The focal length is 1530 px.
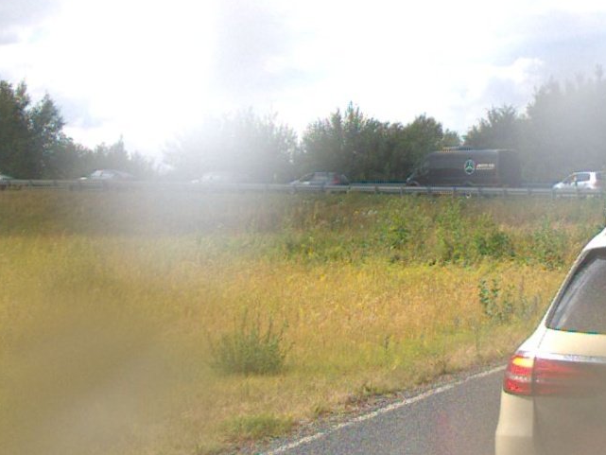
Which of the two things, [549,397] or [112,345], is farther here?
[112,345]

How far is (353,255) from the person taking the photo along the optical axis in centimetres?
3221

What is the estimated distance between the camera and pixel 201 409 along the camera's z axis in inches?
484

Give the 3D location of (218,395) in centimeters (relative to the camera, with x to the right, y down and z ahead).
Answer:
(-69, 133, 1288)

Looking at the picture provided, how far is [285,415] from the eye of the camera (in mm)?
10984

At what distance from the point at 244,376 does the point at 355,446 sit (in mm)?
4839

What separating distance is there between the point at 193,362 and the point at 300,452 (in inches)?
233

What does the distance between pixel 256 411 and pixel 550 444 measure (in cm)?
620

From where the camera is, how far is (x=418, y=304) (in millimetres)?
23251

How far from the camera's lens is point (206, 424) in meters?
11.3

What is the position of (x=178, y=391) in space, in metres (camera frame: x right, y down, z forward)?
(-1.06, 1.34, 13.43)

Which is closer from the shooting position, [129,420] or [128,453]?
[128,453]

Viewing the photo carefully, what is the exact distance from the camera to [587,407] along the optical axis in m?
5.63

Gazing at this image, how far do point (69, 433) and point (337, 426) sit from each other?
6.29ft

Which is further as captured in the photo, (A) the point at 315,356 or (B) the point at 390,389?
(A) the point at 315,356

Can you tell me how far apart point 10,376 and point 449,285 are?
43.0 feet

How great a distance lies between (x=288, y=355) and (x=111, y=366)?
5.55ft

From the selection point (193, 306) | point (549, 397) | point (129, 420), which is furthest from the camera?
point (193, 306)

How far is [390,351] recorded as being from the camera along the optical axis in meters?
16.3

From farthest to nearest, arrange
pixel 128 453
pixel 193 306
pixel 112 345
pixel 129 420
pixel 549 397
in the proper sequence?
1. pixel 193 306
2. pixel 112 345
3. pixel 129 420
4. pixel 128 453
5. pixel 549 397

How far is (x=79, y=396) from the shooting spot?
12910mm

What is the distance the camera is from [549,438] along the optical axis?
18.9 ft

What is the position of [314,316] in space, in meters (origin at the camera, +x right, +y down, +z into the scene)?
(0.15, 1.05, 19.05)
